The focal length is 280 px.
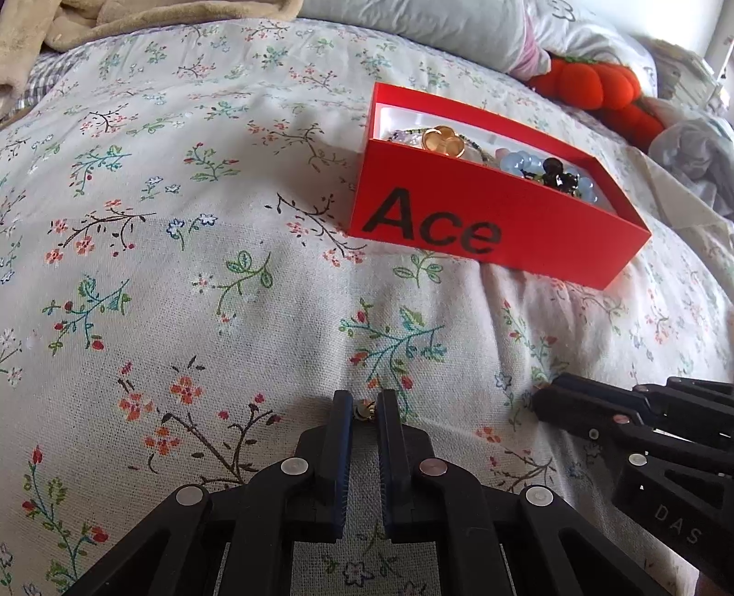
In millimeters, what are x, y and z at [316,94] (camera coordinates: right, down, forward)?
(-56, -232, 312)

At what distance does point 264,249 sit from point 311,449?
92 millimetres

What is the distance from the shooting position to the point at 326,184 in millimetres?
190

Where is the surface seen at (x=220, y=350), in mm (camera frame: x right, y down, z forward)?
(-53, 15, 115)

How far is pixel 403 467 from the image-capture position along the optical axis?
0.079 meters

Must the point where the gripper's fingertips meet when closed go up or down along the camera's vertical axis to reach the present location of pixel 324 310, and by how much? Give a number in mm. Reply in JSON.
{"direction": "up", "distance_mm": 34}

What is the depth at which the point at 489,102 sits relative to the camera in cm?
38.7

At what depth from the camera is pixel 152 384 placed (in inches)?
3.84

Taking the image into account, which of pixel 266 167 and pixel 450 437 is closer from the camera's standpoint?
pixel 450 437

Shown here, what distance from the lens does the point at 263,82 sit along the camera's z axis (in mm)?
310

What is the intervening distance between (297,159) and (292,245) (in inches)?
3.13

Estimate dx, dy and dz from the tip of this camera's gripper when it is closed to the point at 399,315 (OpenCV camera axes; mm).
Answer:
(14, -32, 17)

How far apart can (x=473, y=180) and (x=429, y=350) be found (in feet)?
0.263

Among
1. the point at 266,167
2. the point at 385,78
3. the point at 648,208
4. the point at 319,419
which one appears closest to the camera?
the point at 319,419

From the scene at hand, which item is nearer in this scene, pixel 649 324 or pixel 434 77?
pixel 649 324

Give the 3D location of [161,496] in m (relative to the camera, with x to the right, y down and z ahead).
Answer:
(-0.062, 0.057, 0.077)

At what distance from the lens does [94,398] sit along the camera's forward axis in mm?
85

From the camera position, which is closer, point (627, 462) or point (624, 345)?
point (627, 462)

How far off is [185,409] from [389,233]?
126 millimetres

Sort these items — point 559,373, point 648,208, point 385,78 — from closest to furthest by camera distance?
point 559,373 → point 385,78 → point 648,208

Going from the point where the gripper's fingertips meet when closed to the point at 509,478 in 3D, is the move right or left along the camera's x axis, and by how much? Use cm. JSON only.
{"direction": "right", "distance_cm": 5.4}

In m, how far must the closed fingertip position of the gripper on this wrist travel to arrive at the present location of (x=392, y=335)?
0.028

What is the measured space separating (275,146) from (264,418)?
0.173 meters

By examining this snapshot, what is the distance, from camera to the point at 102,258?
0.116 metres

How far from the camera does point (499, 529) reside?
0.063 m

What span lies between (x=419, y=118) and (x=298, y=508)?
21.9cm

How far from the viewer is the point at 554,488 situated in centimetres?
11.0
